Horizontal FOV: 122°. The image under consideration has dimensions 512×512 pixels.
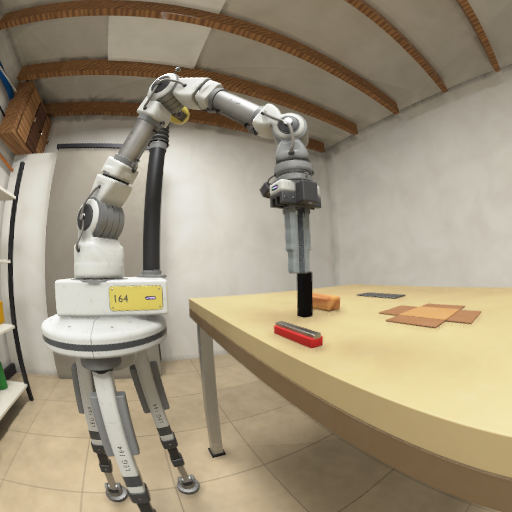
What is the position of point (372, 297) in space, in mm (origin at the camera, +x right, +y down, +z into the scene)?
(425, 151, 800)

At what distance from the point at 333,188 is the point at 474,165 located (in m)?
1.95

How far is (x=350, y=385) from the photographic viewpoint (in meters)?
0.21

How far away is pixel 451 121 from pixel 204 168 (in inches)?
103.36

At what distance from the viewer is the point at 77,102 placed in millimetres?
1604

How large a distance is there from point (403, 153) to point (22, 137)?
3.65 metres

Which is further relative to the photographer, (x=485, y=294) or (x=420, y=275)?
(x=420, y=275)

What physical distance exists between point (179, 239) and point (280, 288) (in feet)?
4.12

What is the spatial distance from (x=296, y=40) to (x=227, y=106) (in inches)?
64.88

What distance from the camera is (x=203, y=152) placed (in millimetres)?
2404

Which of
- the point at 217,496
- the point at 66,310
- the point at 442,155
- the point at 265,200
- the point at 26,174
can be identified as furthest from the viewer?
the point at 265,200

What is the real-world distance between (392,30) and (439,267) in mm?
2042

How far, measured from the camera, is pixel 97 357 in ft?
1.20

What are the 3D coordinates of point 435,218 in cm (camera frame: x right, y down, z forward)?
(173.3, -36.2, 185.7)

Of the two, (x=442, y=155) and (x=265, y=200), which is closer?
(x=442, y=155)

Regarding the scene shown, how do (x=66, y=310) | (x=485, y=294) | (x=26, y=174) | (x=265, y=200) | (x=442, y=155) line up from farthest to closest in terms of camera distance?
1. (x=265, y=200)
2. (x=442, y=155)
3. (x=26, y=174)
4. (x=485, y=294)
5. (x=66, y=310)

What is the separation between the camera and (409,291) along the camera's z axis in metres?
0.86

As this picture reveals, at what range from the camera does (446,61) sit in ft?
3.65

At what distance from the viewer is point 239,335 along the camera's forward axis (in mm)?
476

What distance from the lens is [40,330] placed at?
4.493ft

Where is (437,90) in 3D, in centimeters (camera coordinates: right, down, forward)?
(183.3, -167.1, 152.3)

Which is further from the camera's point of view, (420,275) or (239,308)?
(420,275)

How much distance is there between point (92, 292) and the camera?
0.43 m
